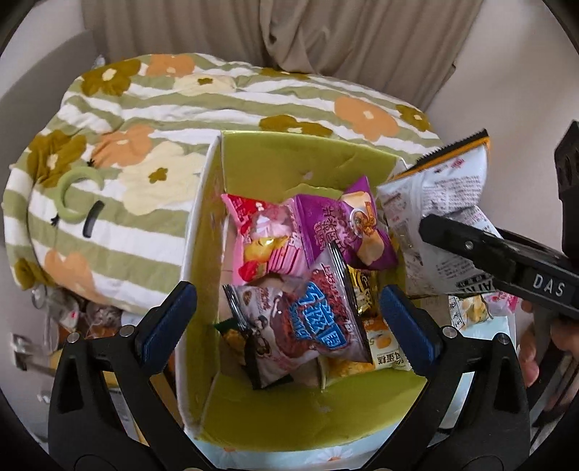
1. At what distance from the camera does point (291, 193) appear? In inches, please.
12.8 in
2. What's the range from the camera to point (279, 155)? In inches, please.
10.8 in
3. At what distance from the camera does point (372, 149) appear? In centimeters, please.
27.6 cm
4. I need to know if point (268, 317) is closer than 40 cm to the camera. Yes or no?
Yes
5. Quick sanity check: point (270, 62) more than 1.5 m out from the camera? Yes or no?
No
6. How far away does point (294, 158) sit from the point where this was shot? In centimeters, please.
27.9 cm
